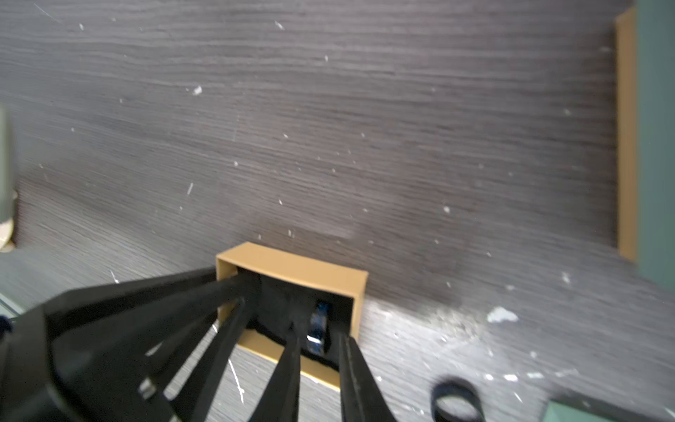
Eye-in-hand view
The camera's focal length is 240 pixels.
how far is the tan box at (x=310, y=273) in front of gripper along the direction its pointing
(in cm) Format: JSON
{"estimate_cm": 2.9}
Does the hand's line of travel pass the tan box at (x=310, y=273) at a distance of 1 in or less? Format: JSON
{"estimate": true}
